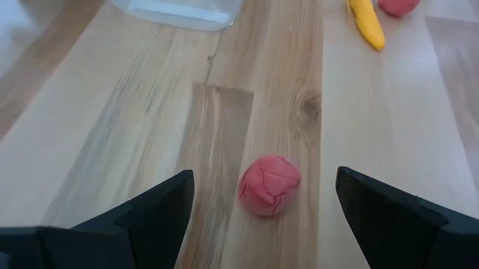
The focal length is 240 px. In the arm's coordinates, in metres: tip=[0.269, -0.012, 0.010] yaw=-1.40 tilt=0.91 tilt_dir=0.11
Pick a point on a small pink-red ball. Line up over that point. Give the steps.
Small pink-red ball: at (269, 184)
Spot straight below the gripper: (264, 179)
Error right in the picture ≈ 0.002 m
Error up in the picture ≈ -0.003 m
Picture right, in the arm's axes = (cos(yaw), sin(yaw)) = (cos(-1.40), sin(-1.40)) = (0.170, -0.985)
Picture up, in the arm's axes = (-sin(yaw), cos(yaw)) = (0.985, 0.170)
Move = error right · picture right + error up · picture up = 0.002 · (0.170, -0.985) + (-0.003) · (0.985, 0.170) = (-0.003, -0.002) m
Goal = tip + move = (0.269, -0.012) + (-0.003, -0.002) = (0.266, -0.014) m
Distance to move = √((-0.003)² + (-0.002)²) = 0.004 m
Lined up before the move (within 0.02 m)? 0.004 < 0.02, so yes
